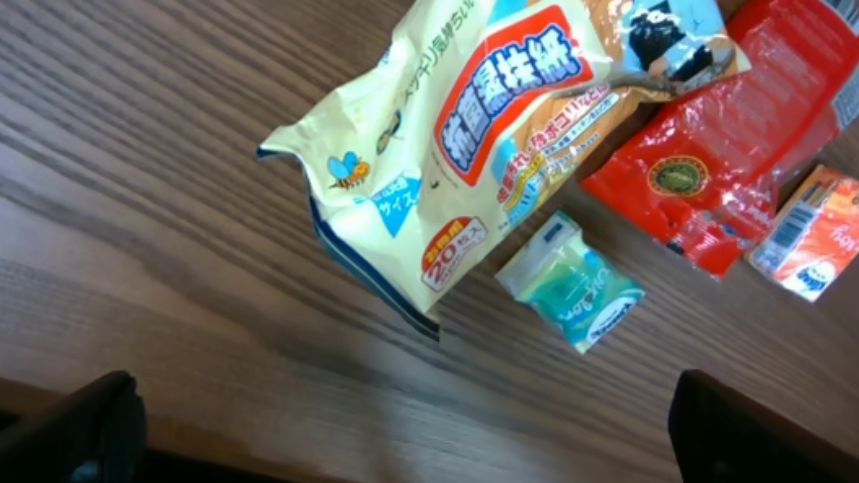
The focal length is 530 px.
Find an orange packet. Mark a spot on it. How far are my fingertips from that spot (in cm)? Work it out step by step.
Where the fingertips would meet: at (402, 400), depth: about 9.5 cm
Orange packet: at (835, 212), depth: about 31.2 cm
Ahead = object depth - fingertip depth = 31.2 - 9.5 = 21.7 cm
Right of the fingertips: about 25.6 cm
Down from the fingertips: about -3.4 cm
Distance = sqrt(ahead^2 + right^2 + down^2) = sqrt(21.7^2 + 25.6^2 + (-3.4)^2) = 33.7 cm
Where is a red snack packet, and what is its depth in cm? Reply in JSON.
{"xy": [690, 179], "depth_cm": 27.2}
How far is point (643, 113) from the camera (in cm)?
28.0
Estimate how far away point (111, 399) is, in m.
0.09
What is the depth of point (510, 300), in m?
0.31
